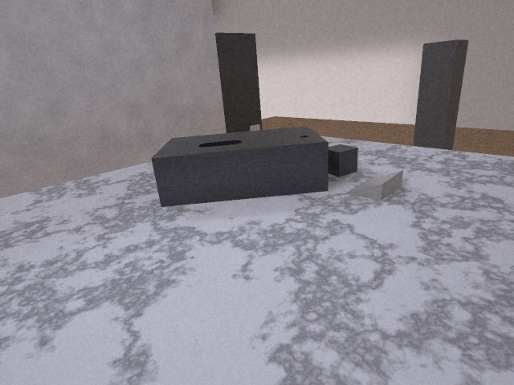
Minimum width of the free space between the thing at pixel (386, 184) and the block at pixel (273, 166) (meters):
0.023 m
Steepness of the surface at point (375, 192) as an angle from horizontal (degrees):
90°
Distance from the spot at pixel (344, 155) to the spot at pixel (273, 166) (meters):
0.124 m
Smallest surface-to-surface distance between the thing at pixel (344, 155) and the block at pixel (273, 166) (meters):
0.014 m
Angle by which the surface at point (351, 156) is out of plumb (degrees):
0°
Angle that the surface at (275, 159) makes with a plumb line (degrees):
0°
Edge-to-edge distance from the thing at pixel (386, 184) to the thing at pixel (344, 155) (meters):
0.035 m
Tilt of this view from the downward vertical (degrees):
69°
